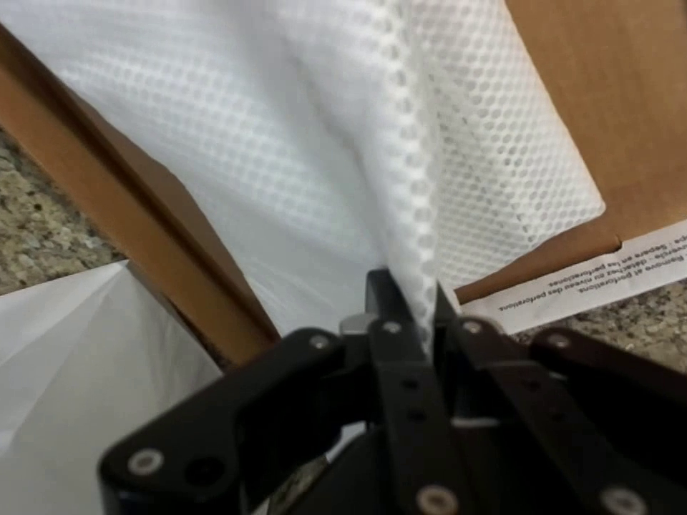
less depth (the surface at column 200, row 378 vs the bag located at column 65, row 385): bag located at column 65, row 385
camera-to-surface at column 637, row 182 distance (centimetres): 28.5
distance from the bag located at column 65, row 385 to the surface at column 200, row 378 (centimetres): 11.8
